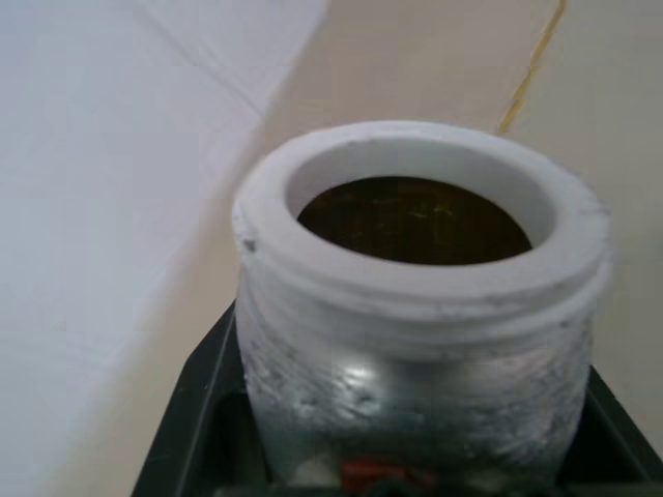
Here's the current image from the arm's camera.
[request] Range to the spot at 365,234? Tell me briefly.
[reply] 7.4 centimetres, roughly.
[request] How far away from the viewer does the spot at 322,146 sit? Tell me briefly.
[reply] Depth: 6.4 centimetres.
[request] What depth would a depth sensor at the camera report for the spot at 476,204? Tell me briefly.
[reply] Close to 6.8 centimetres.
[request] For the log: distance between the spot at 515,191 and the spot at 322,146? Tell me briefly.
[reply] About 3.1 centimetres.
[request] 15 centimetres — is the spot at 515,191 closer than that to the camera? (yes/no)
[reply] Yes
